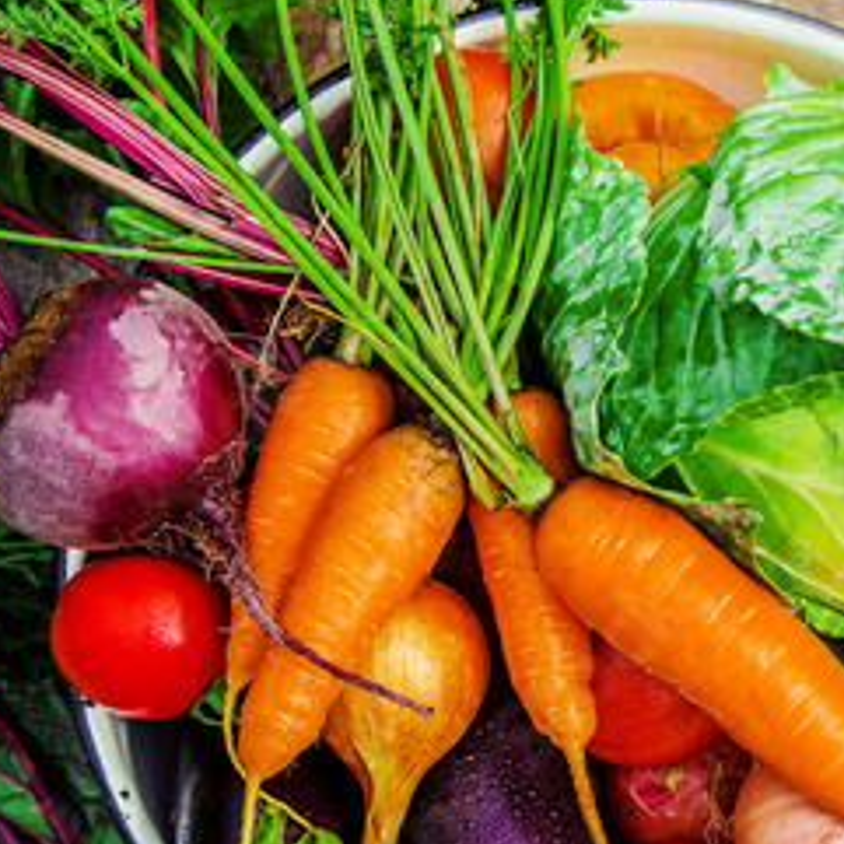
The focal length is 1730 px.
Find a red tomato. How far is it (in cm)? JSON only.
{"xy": [138, 635], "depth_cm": 47.1}
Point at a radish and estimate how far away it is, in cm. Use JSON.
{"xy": [677, 796], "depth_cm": 49.1}
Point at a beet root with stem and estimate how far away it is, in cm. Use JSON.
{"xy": [110, 414], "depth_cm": 46.4}
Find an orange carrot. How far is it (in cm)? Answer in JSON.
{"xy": [548, 621], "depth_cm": 47.7}
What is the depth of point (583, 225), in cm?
45.8
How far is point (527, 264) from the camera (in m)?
0.47
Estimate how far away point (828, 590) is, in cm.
46.0
